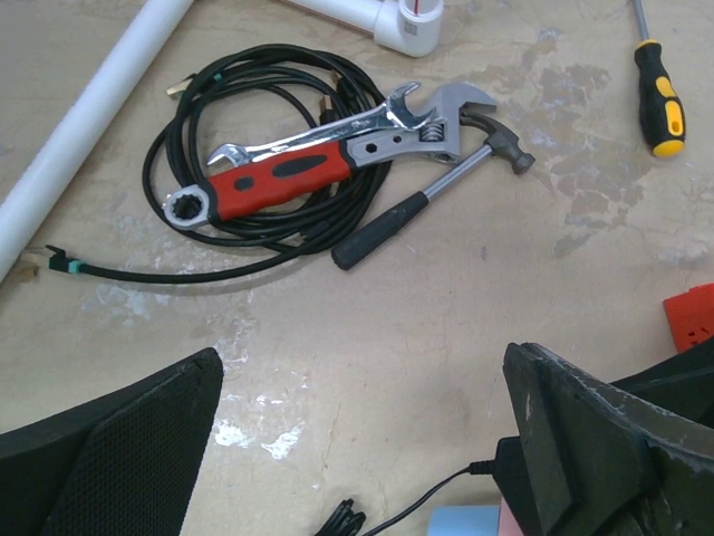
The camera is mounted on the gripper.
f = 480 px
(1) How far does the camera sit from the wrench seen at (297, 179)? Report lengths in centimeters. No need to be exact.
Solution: ~34 centimeters
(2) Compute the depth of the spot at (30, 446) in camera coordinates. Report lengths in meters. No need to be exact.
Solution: ~0.08 meters
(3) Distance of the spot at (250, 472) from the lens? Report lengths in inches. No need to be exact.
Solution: ~12 inches
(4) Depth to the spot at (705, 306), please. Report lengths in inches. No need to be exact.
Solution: ~11 inches
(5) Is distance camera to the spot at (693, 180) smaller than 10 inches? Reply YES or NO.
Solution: NO
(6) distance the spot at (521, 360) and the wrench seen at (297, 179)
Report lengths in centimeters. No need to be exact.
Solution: ~24 centimeters
